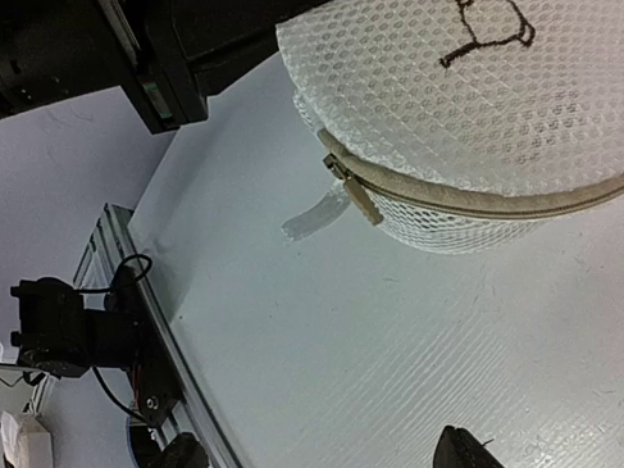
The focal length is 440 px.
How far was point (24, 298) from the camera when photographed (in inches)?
13.91

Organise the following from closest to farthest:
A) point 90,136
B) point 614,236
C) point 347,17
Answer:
point 347,17, point 614,236, point 90,136

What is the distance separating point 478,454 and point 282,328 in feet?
0.899

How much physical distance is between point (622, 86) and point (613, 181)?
3.6cm

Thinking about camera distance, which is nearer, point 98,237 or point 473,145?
point 473,145

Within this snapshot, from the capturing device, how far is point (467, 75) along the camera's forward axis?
128 millimetres

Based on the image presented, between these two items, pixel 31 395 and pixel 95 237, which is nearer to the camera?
pixel 95 237

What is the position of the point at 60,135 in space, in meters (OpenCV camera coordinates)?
(-0.297, -0.116, 0.455)

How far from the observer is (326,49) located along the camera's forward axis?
142 mm

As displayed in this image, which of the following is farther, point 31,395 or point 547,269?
point 31,395

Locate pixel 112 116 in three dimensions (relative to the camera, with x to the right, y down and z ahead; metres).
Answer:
(-0.239, -0.140, 0.477)

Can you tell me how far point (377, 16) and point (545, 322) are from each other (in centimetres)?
18.2

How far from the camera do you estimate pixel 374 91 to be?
0.135 m

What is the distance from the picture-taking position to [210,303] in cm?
41.2

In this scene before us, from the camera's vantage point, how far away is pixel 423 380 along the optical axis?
25.9cm

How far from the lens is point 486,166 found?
0.119m

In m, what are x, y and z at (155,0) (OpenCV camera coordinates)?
(-0.049, -0.073, 0.119)

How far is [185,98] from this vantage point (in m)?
0.161

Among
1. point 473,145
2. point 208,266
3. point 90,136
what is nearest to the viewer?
point 473,145

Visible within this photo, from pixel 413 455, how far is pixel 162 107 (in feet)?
0.800

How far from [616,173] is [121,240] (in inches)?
21.59

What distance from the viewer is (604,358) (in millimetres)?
191

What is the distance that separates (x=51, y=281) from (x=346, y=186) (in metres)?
0.366
